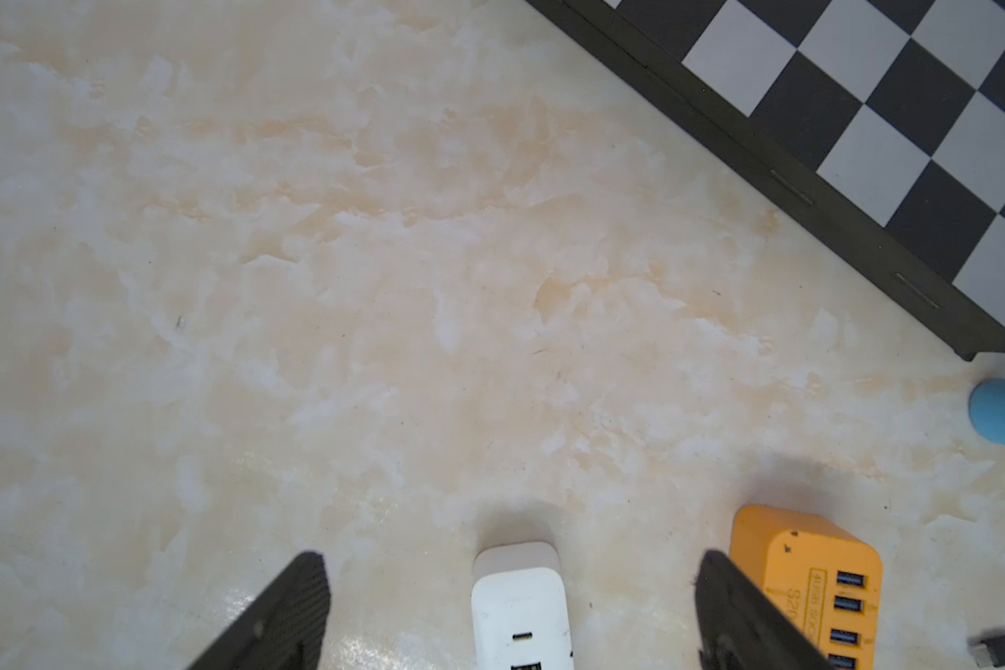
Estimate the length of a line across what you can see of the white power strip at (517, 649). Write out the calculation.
Real size: about 3.8 cm
Opposite edges: (477, 653), (570, 644)
Size in the image = sqrt((570 - 477)^2 + (653 - 644)^2) = 93 px
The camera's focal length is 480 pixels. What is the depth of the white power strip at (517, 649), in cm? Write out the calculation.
Distance from the camera = focal length * real size / size in the image = 480 * 3.8 / 93 = 19.6 cm
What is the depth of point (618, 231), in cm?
23.7
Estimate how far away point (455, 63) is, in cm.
24.1
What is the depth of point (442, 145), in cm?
23.8
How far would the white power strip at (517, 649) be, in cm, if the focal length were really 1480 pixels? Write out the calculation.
Distance from the camera = focal length * real size / size in the image = 1480 * 3.8 / 93 = 60.5 cm
